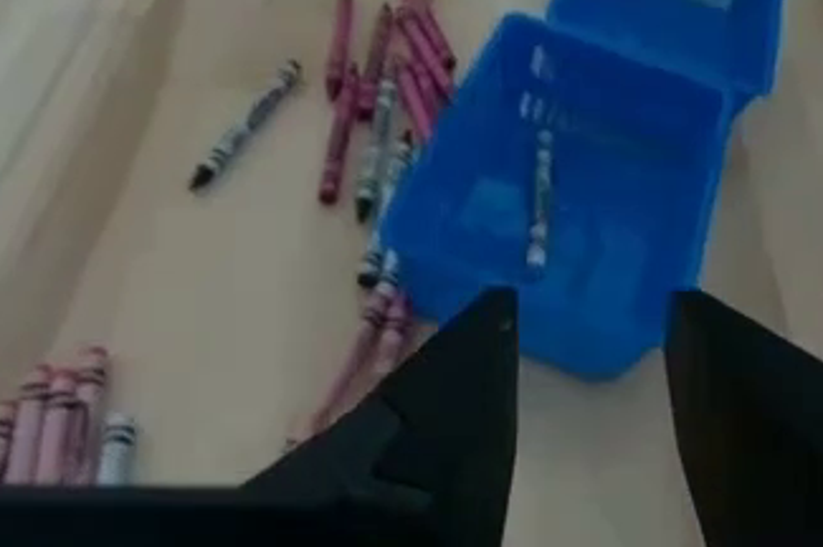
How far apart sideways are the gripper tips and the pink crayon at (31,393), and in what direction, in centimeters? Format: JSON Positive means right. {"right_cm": -18.0}
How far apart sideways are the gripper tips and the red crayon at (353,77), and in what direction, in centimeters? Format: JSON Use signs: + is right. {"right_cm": -9.8}
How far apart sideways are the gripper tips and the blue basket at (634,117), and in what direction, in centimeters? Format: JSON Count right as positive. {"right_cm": 4.2}
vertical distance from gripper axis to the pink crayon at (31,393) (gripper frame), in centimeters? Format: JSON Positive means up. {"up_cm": -10.7}
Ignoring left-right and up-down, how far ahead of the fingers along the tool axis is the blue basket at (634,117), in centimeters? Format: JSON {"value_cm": 29.2}
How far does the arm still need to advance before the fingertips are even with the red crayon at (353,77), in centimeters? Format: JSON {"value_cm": 31.2}
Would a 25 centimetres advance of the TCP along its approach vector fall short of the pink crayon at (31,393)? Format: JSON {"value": false}
